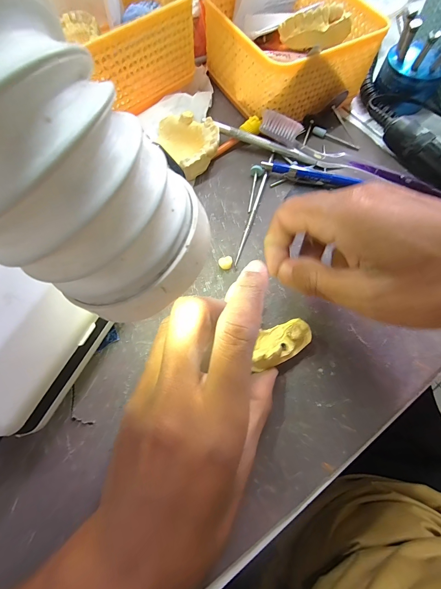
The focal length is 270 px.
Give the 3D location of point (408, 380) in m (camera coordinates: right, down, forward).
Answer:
(0.134, 0.062, 0.195)

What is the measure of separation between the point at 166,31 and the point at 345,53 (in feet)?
0.510

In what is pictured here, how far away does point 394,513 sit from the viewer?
1.114ft

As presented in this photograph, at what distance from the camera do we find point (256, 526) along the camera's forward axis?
165 mm

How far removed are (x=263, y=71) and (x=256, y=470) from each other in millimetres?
307

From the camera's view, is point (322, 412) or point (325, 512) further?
point (325, 512)

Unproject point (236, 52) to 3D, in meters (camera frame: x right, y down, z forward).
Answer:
(0.014, -0.219, 0.249)

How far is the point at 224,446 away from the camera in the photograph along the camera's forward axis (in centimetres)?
10.6

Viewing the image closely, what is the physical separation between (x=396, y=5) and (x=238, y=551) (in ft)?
1.769

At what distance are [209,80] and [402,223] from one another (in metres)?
0.281

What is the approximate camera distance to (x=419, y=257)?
0.119 meters

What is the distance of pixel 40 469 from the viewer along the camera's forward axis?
0.574ft

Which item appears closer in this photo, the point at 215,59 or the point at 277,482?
the point at 277,482

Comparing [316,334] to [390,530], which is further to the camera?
[390,530]

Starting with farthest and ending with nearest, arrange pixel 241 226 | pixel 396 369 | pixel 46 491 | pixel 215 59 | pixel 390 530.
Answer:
1. pixel 390 530
2. pixel 215 59
3. pixel 241 226
4. pixel 396 369
5. pixel 46 491

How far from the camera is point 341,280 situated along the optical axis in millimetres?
143

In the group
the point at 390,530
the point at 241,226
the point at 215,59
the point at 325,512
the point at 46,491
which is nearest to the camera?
the point at 46,491

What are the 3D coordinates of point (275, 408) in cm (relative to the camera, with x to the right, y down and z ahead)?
(3.8, 7.9, 18.9)

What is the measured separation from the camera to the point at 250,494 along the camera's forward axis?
171mm

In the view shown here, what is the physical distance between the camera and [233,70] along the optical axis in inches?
10.43

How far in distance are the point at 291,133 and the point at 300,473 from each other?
10.73 inches

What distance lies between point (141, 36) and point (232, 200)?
0.144m

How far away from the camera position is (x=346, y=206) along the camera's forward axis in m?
0.132
